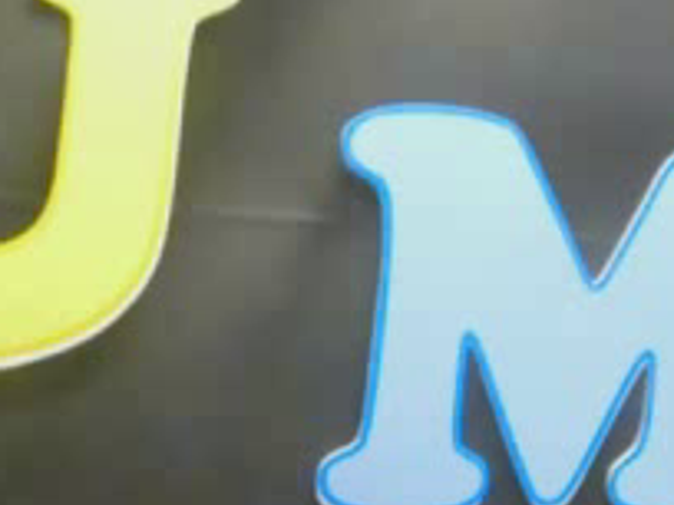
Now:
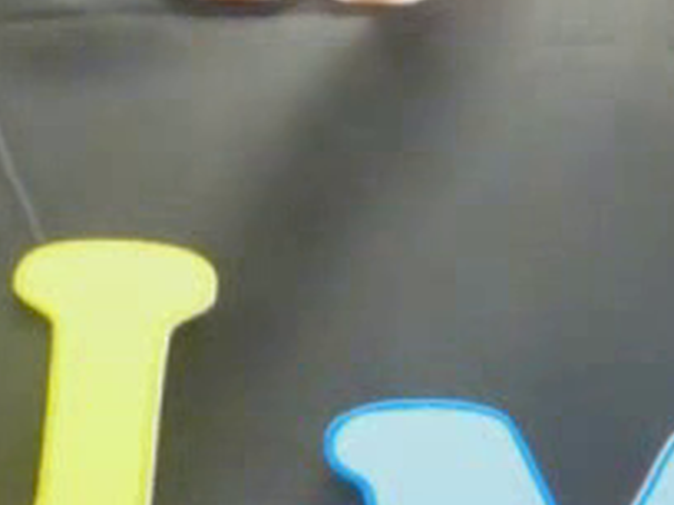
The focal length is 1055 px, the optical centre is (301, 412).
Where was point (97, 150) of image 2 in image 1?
out of view
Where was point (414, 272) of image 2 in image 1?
out of view
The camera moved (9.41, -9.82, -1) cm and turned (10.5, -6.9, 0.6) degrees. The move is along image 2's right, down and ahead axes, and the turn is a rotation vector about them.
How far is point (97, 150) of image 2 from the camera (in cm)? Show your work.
Match in image 1: out of view, so can't triangulate
Depth ~ 77.7 cm
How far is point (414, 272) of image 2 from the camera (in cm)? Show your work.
Match in image 1: out of view, so can't triangulate
Depth ~ 76.3 cm
